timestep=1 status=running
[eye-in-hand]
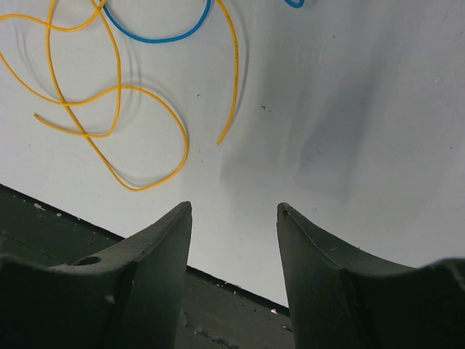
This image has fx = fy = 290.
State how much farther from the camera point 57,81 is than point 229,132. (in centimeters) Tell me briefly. It's 3.4cm deeper.
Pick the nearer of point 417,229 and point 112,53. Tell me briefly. Looks like point 417,229.
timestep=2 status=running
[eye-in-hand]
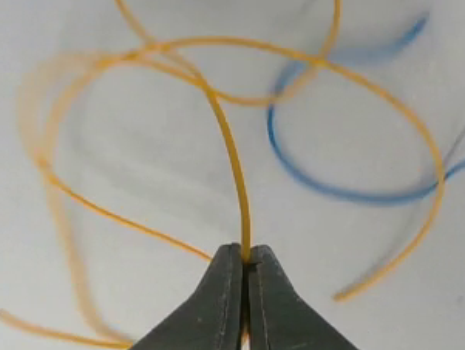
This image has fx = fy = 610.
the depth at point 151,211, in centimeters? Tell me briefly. 24.6cm or so.
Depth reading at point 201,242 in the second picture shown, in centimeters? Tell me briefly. Somewhere near 25.0cm.
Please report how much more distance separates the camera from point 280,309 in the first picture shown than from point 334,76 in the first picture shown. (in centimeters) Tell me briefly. About 7.0cm further away.
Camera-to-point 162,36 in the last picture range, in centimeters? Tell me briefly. Point 162,36 in the last picture sits about 22.1cm away.
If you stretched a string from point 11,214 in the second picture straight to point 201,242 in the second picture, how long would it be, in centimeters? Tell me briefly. Just about 7.9cm.
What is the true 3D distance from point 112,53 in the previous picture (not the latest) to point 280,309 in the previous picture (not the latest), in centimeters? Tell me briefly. Best guess: 20.7cm.
